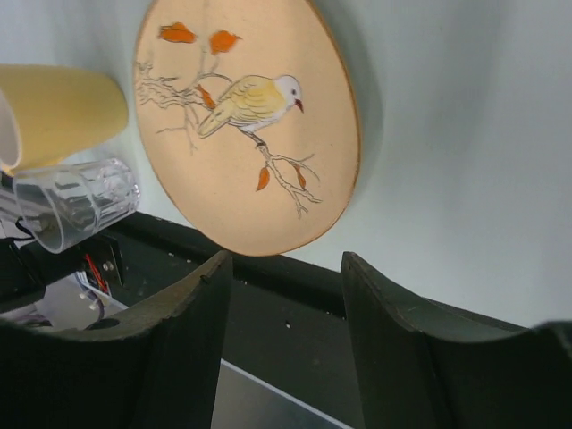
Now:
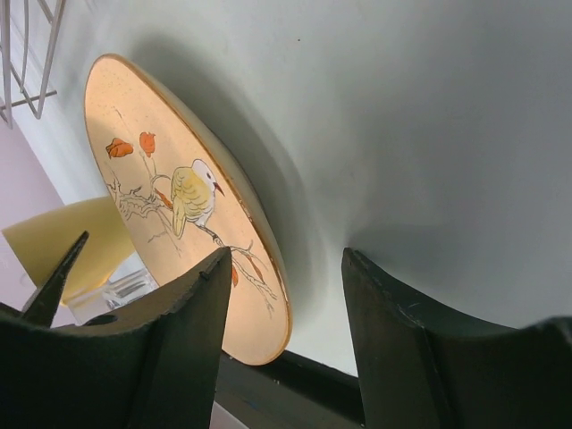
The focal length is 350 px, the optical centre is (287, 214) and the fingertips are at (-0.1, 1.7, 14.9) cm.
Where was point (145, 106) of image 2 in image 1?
[251, 11]
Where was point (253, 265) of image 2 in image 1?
[298, 174]
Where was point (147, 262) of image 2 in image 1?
[150, 151]
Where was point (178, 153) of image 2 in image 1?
[263, 63]
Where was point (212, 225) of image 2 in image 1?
[264, 134]
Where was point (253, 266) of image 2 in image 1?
[297, 175]
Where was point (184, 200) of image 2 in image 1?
[239, 105]
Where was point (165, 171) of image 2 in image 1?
[229, 73]
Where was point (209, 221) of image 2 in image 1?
[263, 129]
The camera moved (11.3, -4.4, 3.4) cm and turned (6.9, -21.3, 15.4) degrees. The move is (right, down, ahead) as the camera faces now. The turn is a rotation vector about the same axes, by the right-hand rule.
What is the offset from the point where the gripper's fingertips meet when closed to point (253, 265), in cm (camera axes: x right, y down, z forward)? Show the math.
Match in image 1: (298, 174)
Lens distortion: small
Corrected for the turn = (298, 174) rotated by (-6.9, 21.3, -15.4) degrees = (428, 195)
Shift in x = 428 - 253 = 175 px
Pixels from centre = 428 - 287 = 141 px
Depth = (focal length * move right - pixels from centre * move ahead) / shift = (350 * 11.3 - 141 * 3.4) / 175 = (3955 - 479.4) / 175 = 3475.6 / 175 = 19.9 cm
Right of the camera = (x - centre x) * depth / focal length = (253 - 287) * 19.9 / 350 = -1.9 cm
Down from the camera = (y - centre y) * depth / focal length = (265 - 214) * 19.9 / 350 = 2.9 cm
From the fingertips = (right, down, depth) - fingertips = (-1.9, 2.9, 19.9) - (-0.1, 1.7, 14.9) = (-1.8, 1.2, 5.0) cm
Between the fingers? no
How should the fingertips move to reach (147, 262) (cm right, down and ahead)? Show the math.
Match in image 1: (150, 151)
Lens distortion: small
Corrected for the turn = (150, 151) rotated by (-6.9, 21.3, -15.4) degrees = (281, 215)
Shift in x = 281 - 147 = 134 px
Pixels from centre = 281 - 287 = -6 px
Depth = (focal length * move right - pixels from centre * move ahead) / shift = (350 * 11.3 - (-6) * 3.4) / 134 = (3955 - (-20.4)) / 134 = 3975.4 / 134 = 29.7 cm
Right of the camera = (x - centre x) * depth / focal length = (147 - 287) * 29.7 / 350 = -11.9 cm
Down from the camera = (y - centre y) * depth / focal length = (262 - 214) * 29.7 / 350 = 4.1 cm
From the fingertips = (right, down, depth) - fingertips = (-11.9, 4.1, 29.7) - (-0.1, 1.7, 14.9) = (-11.8, 2.4, 14.8) cm
Between the fingers? no
